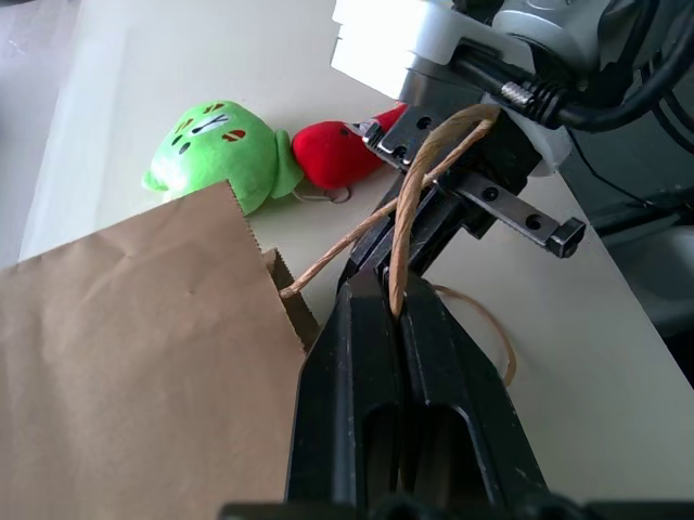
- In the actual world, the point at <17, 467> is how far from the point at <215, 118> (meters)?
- About 0.213 meters apart.
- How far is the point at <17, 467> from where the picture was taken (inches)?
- Approximately 4.6 inches.
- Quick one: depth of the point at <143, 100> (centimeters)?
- The depth is 37.7 centimeters.
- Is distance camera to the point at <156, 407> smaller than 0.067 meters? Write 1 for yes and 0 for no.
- 0
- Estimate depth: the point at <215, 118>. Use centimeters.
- Roughly 27.0 centimeters from the viewpoint.
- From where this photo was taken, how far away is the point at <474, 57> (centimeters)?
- The camera is 12.4 centimeters from the point at <474, 57>.
